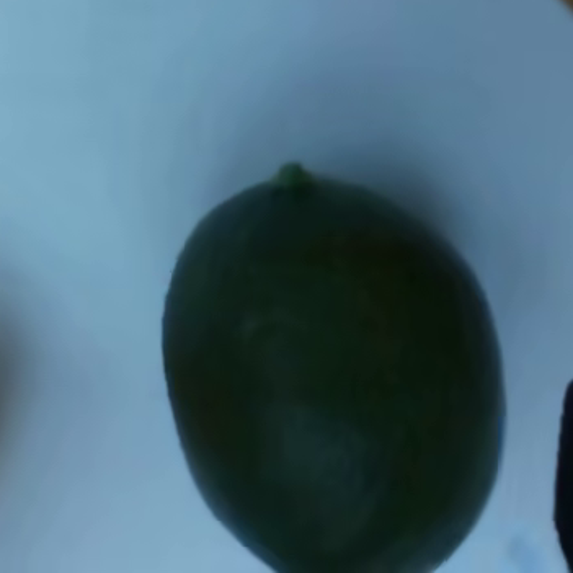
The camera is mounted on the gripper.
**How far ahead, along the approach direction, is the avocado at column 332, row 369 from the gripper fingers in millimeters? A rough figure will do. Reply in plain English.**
Estimated 27 millimeters.

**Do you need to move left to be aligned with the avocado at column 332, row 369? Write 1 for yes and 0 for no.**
0

